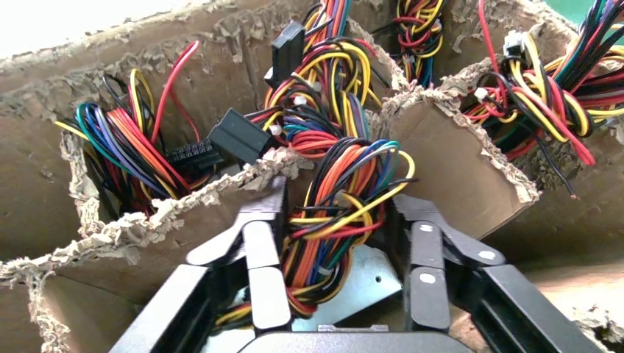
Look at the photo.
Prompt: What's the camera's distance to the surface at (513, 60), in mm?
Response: 154

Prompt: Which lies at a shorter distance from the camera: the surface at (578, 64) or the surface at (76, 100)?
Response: surface at (578, 64)

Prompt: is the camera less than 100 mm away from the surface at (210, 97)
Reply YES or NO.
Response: NO

